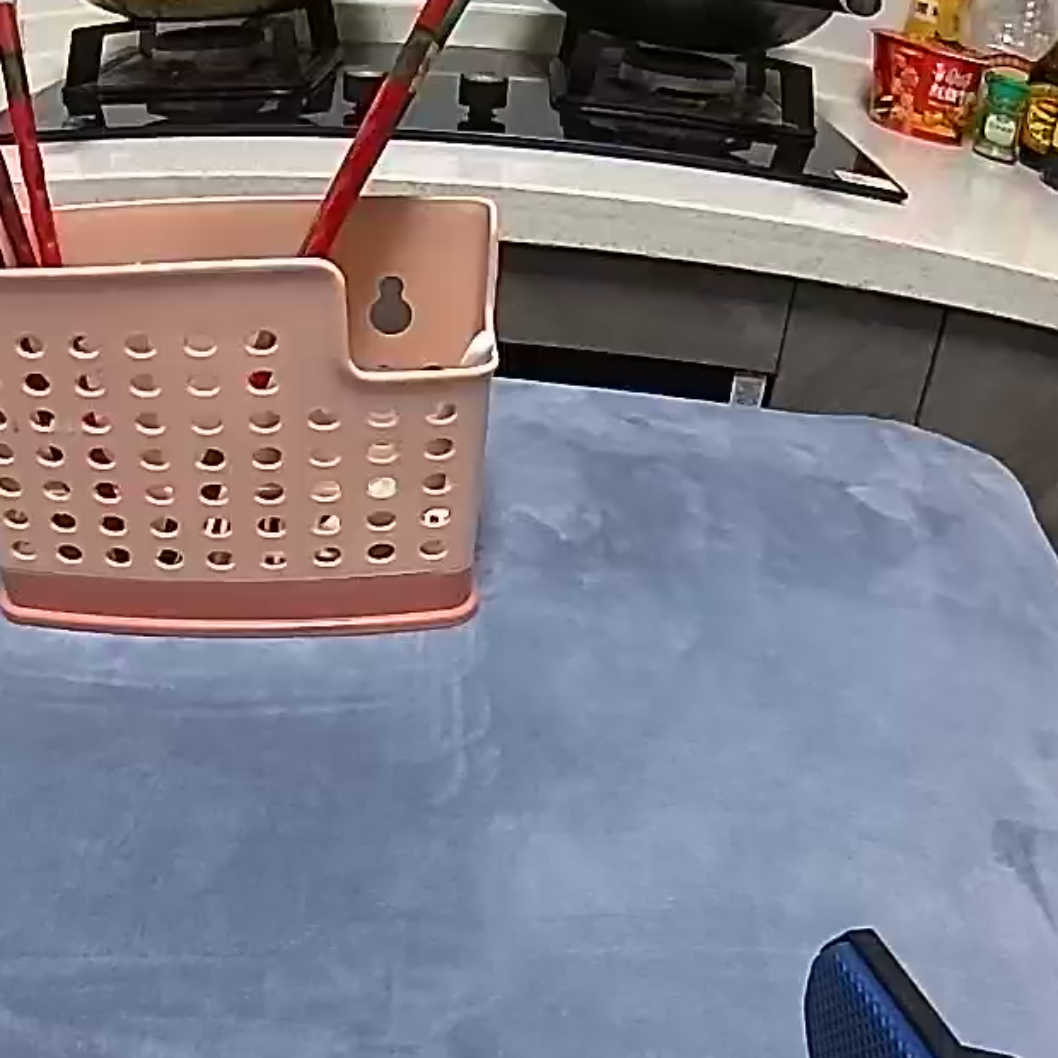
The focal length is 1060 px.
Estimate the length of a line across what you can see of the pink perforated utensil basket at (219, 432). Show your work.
Actual span ≈ 15.9 cm
Edges: (211, 200), (217, 632)
Span in the image = √((217 - 211)² + (632 - 200)²) = 432 px
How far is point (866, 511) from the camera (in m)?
0.461
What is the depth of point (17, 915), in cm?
30.1
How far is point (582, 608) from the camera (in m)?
0.407
